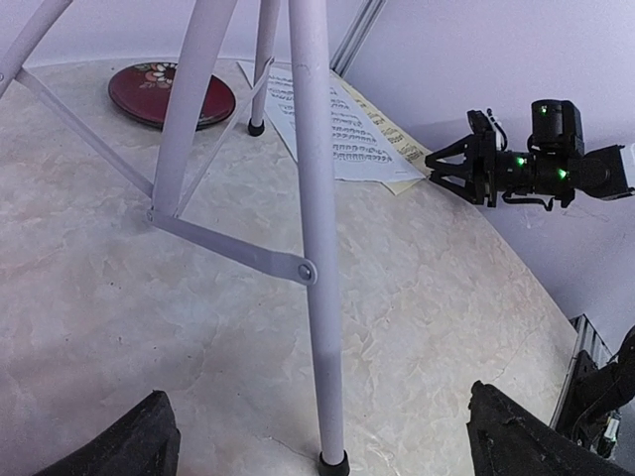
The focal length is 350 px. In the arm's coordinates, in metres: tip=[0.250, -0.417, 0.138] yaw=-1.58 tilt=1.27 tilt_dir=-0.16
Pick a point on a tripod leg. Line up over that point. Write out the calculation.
Tripod leg: pixel (210, 19)
Spot straight below the gripper: (231, 461)
Error right in the image: about -0.076 m
Error up in the image: about 0.135 m
Image right, in the arm's axes = (cos(yaw), sin(yaw)) = (cos(-1.58), sin(-1.58)) = (-0.009, -1.000)
Image up, in the arm's axes = (-sin(yaw), cos(yaw)) = (1.000, -0.009)
Move = error right * image right + error up * image up = -0.076 * (-0.009, -1.000) + 0.135 * (1.000, -0.009) = (0.136, 0.075) m
New position = tip + move = (0.250, -0.417) + (0.136, 0.075) = (0.386, -0.342) m
Length of the move = sqrt(0.136^2 + 0.075^2) = 0.155 m
Lined up before moving (within 0.02 m)? 0.155 >= 0.02, so no
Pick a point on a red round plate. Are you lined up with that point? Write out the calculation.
Red round plate: pixel (140, 88)
Spot straight below the gripper: (231, 461)
Error right in the image: about -0.185 m
Error up in the image: about 0.358 m
Image right, in the arm's axes = (cos(yaw), sin(yaw)) = (cos(-1.58), sin(-1.58)) = (-0.009, -1.000)
Image up, in the arm's axes = (-sin(yaw), cos(yaw)) = (1.000, -0.009)
Move = error right * image right + error up * image up = -0.185 * (-0.009, -1.000) + 0.358 * (1.000, -0.009) = (0.360, 0.182) m
New position = tip + move = (0.250, -0.417) + (0.360, 0.182) = (0.610, -0.235) m
Length of the move = sqrt(0.360^2 + 0.182^2) = 0.403 m
Lined up (within 0.02 m)? 0.403 >= 0.02, so no
